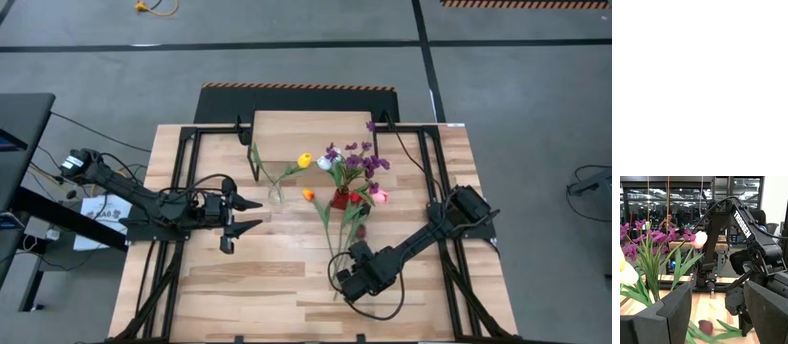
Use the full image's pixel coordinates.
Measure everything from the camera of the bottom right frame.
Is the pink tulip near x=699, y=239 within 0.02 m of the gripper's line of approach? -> No.
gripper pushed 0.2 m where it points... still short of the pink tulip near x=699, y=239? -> Yes.
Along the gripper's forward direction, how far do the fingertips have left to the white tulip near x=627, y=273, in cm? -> 17.3
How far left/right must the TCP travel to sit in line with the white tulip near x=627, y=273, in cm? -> left: 16.6
